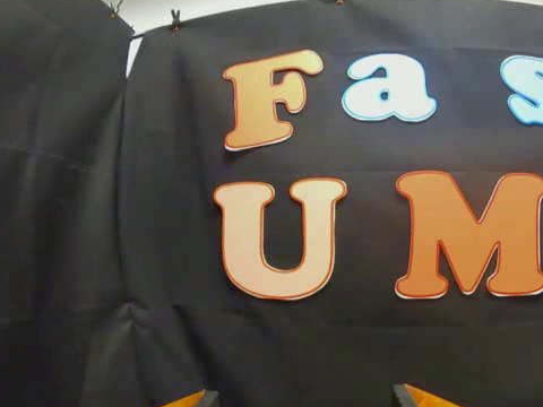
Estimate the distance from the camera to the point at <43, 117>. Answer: It's about 66.3cm away.
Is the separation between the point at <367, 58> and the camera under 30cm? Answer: No
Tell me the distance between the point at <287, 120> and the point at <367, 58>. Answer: roughly 26.9cm
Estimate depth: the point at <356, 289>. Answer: It's roughly 70.4cm from the lens.
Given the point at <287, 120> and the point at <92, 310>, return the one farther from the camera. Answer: The point at <287, 120> lies farther out.
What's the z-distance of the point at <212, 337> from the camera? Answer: About 78.4cm from the camera.
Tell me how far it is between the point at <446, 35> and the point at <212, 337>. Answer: Estimated: 103.2cm.
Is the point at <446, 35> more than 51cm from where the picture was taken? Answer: Yes
